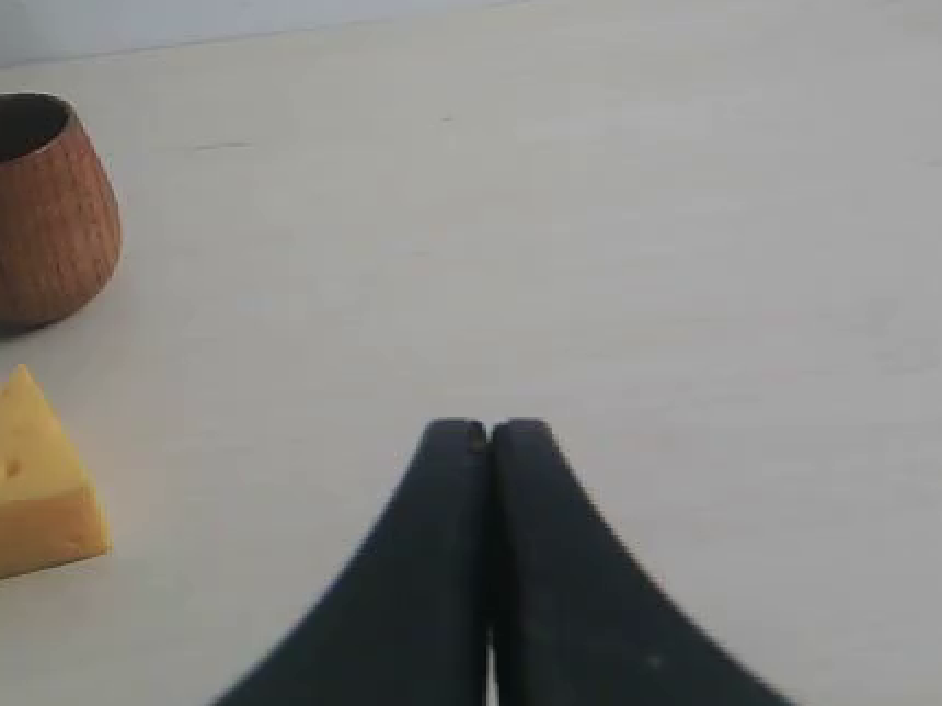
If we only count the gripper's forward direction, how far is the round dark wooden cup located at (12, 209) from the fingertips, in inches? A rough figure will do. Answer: Approx. 10in.
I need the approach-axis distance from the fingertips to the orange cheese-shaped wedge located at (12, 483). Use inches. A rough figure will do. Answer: 6in from the fingertips.
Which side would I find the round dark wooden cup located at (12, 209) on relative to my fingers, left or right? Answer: My answer: left.
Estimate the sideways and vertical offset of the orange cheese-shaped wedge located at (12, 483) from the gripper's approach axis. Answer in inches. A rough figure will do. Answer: It's 5in to the left and 4in down in the gripper's frame.
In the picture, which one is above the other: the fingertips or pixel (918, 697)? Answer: In the picture, the fingertips are above pixel (918, 697).
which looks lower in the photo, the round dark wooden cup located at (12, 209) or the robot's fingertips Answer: The robot's fingertips are lower in the photo.
